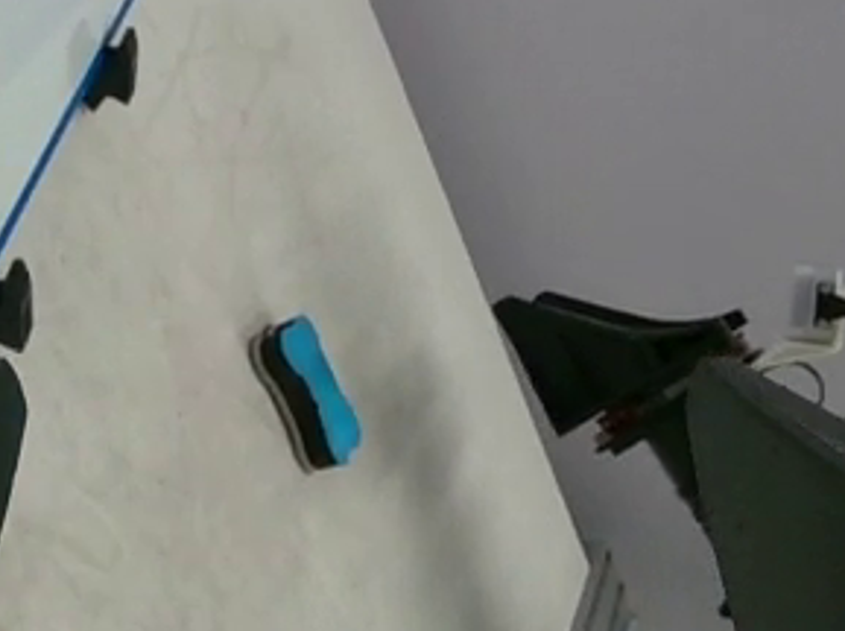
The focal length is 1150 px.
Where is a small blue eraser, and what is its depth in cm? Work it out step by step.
Pixel: (288, 352)
Edges: (274, 325), (338, 462)
Span in the image = sqrt((338 - 274)^2 + (462 - 325)^2) = 151 px
Actual span ≈ 7.3 cm
Distance from the camera = focal length * actual span / span in the image = 1150 * 7.3 / 151 = 55.6 cm
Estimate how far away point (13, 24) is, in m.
0.35
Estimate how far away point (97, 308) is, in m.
0.45
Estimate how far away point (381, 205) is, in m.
0.76
